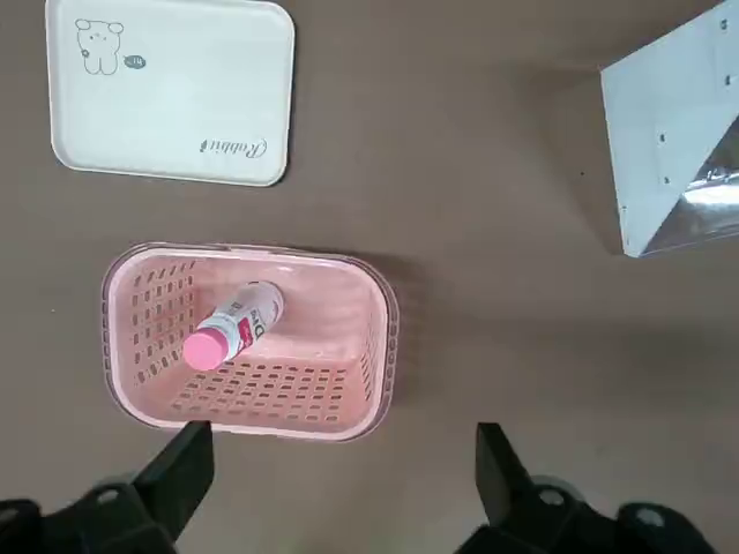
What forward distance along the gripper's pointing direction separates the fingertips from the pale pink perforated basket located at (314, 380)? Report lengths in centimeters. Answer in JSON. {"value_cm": 41.7}
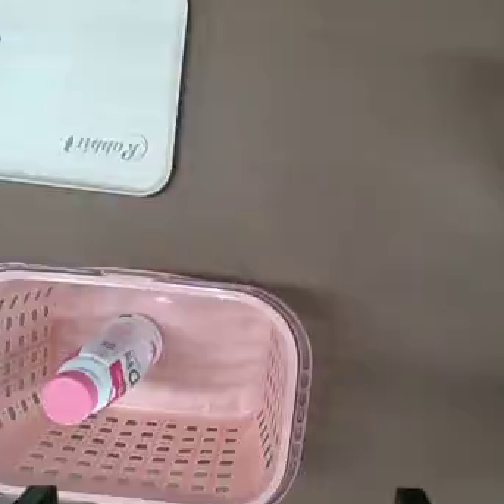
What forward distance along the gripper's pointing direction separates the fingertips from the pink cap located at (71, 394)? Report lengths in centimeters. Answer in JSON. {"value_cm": 26.4}
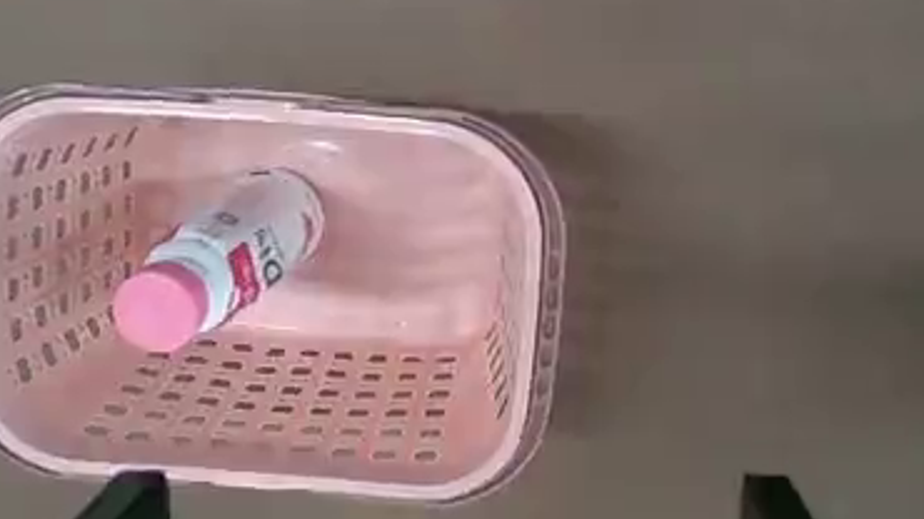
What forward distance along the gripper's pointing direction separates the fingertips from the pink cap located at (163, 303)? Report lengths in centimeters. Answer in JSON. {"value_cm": 27.1}
